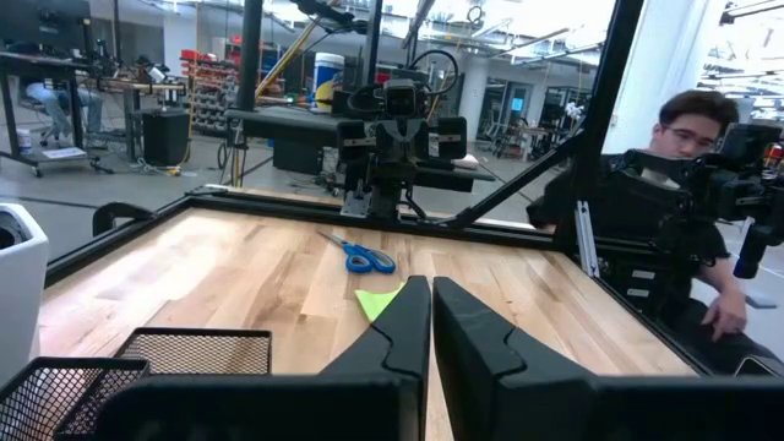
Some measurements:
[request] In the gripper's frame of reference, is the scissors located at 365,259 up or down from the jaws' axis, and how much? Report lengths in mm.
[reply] down by 158
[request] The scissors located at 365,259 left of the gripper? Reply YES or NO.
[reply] YES.
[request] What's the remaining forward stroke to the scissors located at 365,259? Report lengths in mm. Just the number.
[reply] 362
